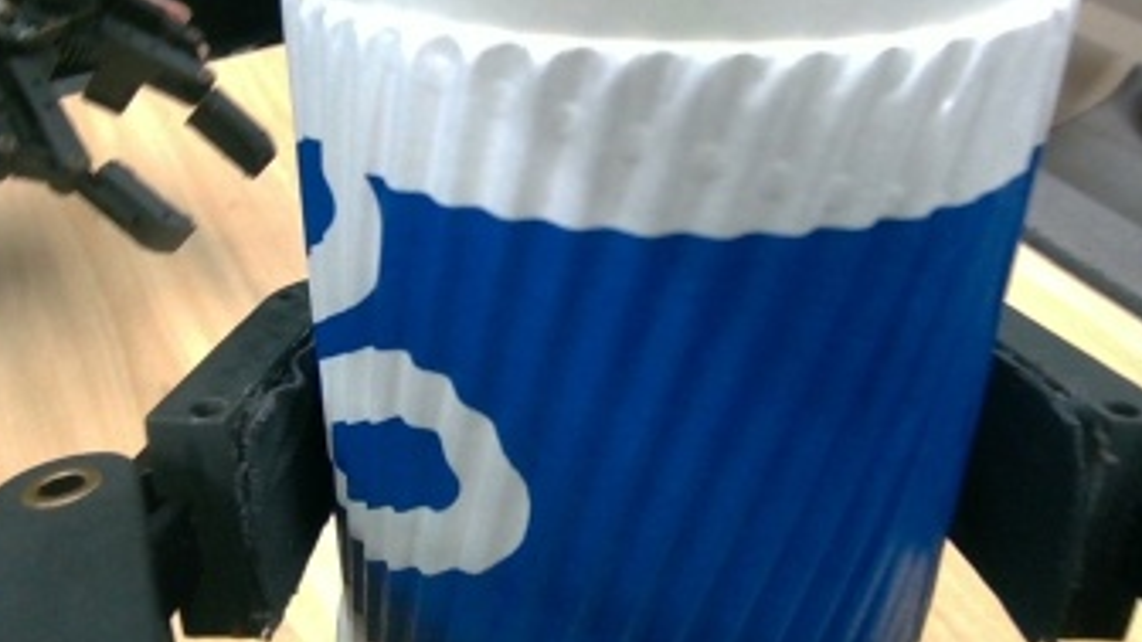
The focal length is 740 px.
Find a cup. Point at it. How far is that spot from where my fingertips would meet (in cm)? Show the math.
Where the fingertips would meet: at (617, 310), depth ≈ 11.2 cm
Cup: at (674, 371), depth ≈ 5.2 cm
Forward = object depth − fingertip depth = 5.2 − 11.2 = -6.0 cm
Right of the fingertips ≈ -0.1 cm
Down from the fingertips ≈ 0.1 cm
Total distance = √(forward² + right² + down²) = √((-6.0)² + (-0.1)² + 0.1²) = 6.0 cm
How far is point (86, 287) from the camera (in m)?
0.385
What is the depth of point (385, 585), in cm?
7.0
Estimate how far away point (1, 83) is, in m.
0.267
